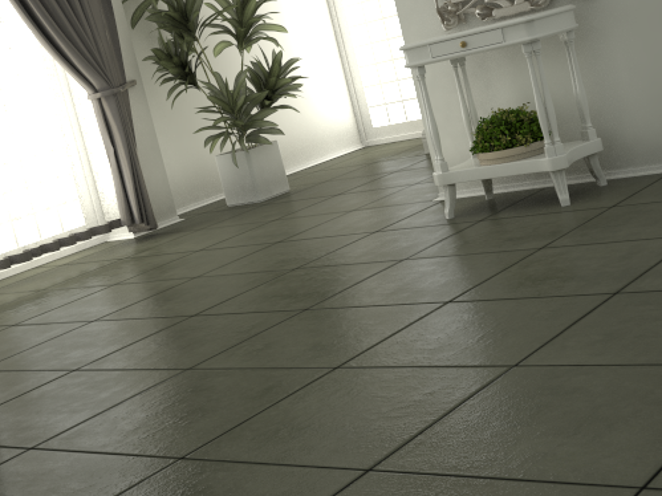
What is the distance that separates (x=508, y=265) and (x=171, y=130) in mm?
4570

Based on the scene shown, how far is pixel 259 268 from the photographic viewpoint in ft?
17.1

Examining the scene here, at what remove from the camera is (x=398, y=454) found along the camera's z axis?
2522 millimetres

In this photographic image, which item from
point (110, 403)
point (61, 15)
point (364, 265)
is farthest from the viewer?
point (61, 15)

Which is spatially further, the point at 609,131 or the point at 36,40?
the point at 36,40

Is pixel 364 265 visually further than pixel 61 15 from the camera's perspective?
No

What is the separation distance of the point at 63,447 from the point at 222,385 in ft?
1.60

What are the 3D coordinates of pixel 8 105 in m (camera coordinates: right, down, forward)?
(-1.88, -0.83, 6.79)

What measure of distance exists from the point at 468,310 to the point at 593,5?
2113 mm

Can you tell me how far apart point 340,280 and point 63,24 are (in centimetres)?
315

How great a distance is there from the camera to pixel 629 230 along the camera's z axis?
163 inches

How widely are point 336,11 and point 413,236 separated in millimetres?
4906

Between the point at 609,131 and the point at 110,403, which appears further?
the point at 609,131

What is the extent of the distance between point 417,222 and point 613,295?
6.91 ft

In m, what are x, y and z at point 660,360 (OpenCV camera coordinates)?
(0.75, 0.26, 2.71)

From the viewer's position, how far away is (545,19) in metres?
4.82

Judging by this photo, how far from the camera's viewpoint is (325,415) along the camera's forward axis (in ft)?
9.53

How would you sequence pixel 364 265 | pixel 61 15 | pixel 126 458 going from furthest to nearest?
pixel 61 15
pixel 364 265
pixel 126 458

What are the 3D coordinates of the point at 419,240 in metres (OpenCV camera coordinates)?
(0.37, -0.03, 4.92)

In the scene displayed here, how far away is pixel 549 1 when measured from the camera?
5228mm

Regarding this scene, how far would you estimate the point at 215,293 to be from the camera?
16.0ft

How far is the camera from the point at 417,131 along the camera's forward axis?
940cm

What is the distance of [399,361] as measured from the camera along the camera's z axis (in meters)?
3.22
